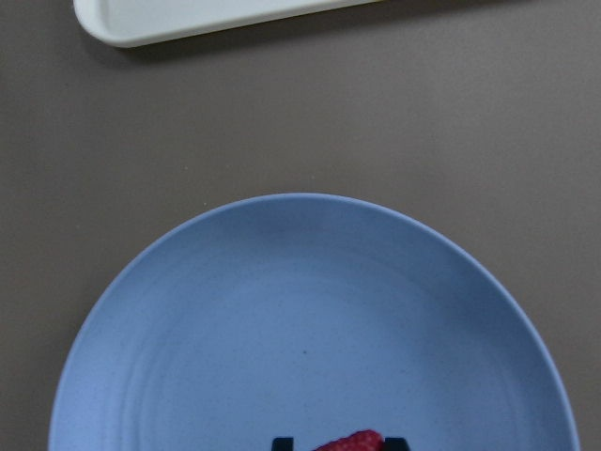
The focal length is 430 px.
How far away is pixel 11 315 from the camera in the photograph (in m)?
0.24

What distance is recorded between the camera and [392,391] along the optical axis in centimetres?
20.5

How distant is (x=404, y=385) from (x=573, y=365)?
0.08 meters

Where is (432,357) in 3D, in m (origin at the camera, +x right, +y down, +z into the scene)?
(0.061, 0.063, 0.204)

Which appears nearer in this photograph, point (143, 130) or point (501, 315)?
point (501, 315)

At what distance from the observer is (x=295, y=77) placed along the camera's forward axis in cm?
24.2

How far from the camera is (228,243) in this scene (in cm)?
21.3

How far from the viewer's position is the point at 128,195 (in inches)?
9.61

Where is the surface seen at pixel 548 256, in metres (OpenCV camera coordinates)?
(0.119, 0.015, 0.209)

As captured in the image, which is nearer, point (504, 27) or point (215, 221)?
point (215, 221)

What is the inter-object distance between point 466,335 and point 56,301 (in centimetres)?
21.5

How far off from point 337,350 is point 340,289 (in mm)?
29

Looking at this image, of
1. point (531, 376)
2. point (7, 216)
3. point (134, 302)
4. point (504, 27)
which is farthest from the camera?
point (7, 216)

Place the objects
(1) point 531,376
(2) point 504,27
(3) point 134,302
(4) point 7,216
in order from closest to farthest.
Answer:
(1) point 531,376
(3) point 134,302
(2) point 504,27
(4) point 7,216

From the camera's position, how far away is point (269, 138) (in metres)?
0.24

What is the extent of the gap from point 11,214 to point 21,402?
10.5cm

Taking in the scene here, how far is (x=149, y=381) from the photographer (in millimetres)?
213

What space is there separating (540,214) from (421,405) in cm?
10.9

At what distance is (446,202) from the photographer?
220 mm

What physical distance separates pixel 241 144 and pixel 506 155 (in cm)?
13.9

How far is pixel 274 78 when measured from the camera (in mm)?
244

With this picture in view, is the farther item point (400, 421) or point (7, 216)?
point (7, 216)

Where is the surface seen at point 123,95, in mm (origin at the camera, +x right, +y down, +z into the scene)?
(-105, -76, 255)
